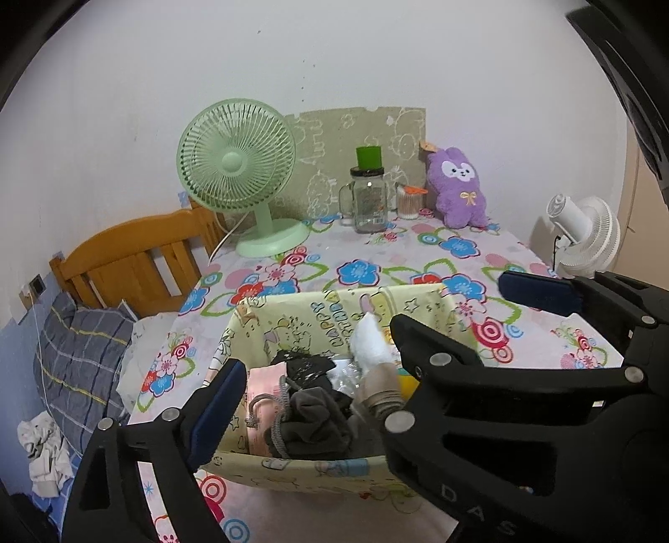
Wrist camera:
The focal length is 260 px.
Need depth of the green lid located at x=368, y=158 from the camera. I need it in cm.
46.1cm
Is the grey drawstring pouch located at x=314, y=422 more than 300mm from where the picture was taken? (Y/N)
N
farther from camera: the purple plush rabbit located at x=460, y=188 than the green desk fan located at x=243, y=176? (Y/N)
Y
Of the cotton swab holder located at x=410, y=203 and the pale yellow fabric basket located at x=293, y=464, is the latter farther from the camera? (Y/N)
N
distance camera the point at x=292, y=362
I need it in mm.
221mm
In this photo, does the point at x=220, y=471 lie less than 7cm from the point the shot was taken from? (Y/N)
N
